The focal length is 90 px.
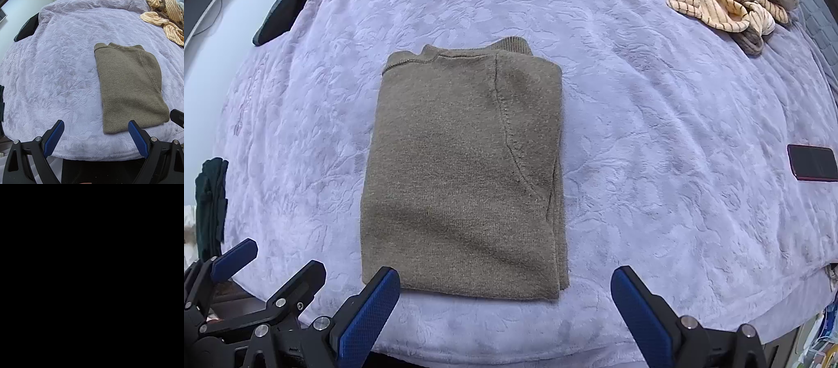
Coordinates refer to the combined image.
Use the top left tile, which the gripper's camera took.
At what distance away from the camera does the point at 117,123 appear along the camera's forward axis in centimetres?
19.0

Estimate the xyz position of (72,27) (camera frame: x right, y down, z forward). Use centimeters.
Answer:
(-10.1, -32.0, 34.2)

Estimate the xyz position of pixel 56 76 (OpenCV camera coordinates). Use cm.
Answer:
(-12.1, -5.3, 28.0)

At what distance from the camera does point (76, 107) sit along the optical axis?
0.246 m

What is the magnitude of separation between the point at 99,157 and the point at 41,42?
1.755ft

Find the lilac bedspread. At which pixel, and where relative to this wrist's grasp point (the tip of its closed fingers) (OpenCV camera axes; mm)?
(52, 70), offset (-147, -118, 159)

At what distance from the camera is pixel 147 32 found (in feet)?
1.033

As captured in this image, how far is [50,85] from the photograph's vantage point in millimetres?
274

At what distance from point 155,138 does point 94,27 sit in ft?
1.475

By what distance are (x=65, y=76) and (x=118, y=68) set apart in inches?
6.67

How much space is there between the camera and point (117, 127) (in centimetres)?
18.6

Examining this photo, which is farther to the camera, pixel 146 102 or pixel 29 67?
pixel 29 67

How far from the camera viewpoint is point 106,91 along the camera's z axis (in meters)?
0.210

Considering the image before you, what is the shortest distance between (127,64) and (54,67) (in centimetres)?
24.4

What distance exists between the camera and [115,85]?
0.207 meters

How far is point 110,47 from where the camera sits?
258 millimetres

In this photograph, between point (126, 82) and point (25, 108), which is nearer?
point (126, 82)

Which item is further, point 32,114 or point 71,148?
point 32,114
